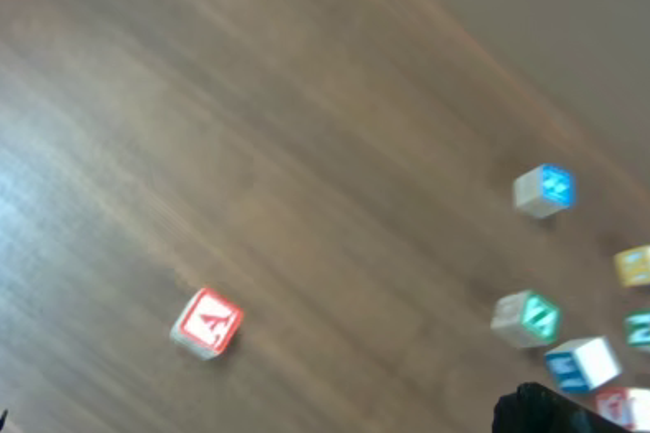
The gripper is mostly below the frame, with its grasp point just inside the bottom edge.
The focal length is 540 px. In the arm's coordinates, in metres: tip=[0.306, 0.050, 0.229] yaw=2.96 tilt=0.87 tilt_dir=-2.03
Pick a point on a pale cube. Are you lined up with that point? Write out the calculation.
Pale cube: pixel (580, 361)
Going straight down, the gripper lands at: (127, 424)
Gap right in the picture: about 0.315 m
Gap up in the picture: about 0.046 m
Picture right, in the arm's axes = (cos(yaw), sin(yaw)) = (cos(2.96), sin(2.96)) = (-0.984, 0.181)
Picture up, in the arm's axes = (-sin(yaw), cos(yaw)) = (-0.181, -0.984)
Move = gap right * picture right + gap up * picture up = 0.315 * (-0.984, 0.181) + 0.046 * (-0.181, -0.984) = (-0.318, 0.012) m
Target = tip + move = (0.306, 0.050) + (-0.318, 0.012) = (-0.012, 0.062) m
Length of the move = sqrt((-0.318)^2 + 0.012^2) = 0.318 m
Lined up (within 0.02 m)? 0.318 >= 0.02, so no
